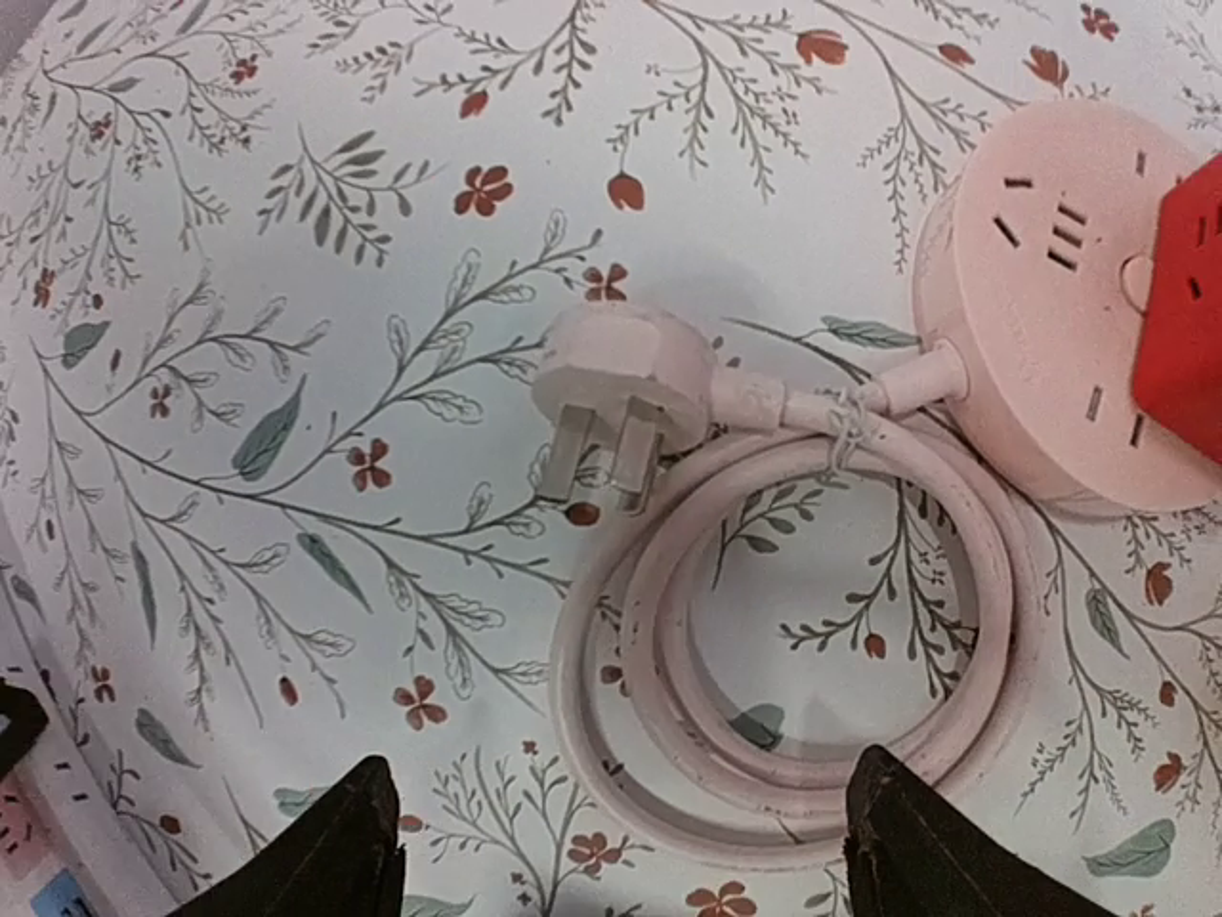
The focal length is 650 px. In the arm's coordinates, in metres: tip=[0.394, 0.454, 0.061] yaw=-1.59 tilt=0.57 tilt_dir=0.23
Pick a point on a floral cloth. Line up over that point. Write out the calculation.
Floral cloth: pixel (298, 228)
Going straight down, the gripper lands at: (653, 708)
Offset right in the image ≈ -0.103 m
Offset up in the image ≈ 0.132 m
Image right, in the arm's axes = (cos(yaw), sin(yaw)) = (cos(-1.59), sin(-1.59)) = (-0.019, -1.000)
Image up, in the arm's axes = (-sin(yaw), cos(yaw)) = (1.000, -0.019)
Move = offset right × image right + offset up × image up = -0.103 × (-0.019, -1.000) + 0.132 × (1.000, -0.019) = (0.134, 0.100) m
Goal = tip + move = (0.394, 0.454) + (0.134, 0.100) = (0.528, 0.554) m
Distance to move = √(0.134² + 0.100²) = 0.167 m
Lined up before the move (within 0.02 m)? 0.167 ≥ 0.02, so no
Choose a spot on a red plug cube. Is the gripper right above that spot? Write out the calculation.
Red plug cube: pixel (1177, 377)
Going straight down, the gripper lands at: (653, 708)
Offset right in the image ≈ 0.108 m
Offset up in the image ≈ 0.065 m
Image right, in the arm's axes = (cos(yaw), sin(yaw)) = (cos(-1.59), sin(-1.59)) = (-0.019, -1.000)
Image up, in the arm's axes = (-sin(yaw), cos(yaw)) = (1.000, -0.019)
Move = offset right × image right + offset up × image up = 0.108 × (-0.019, -1.000) + 0.065 × (1.000, -0.019) = (0.063, -0.109) m
Goal = tip + move = (0.394, 0.454) + (0.063, -0.109) = (0.457, 0.345) m
Distance to move = √(0.063² + (-0.109)²) = 0.126 m
Lined up (within 0.02 m)? 0.126 ≥ 0.02, so no
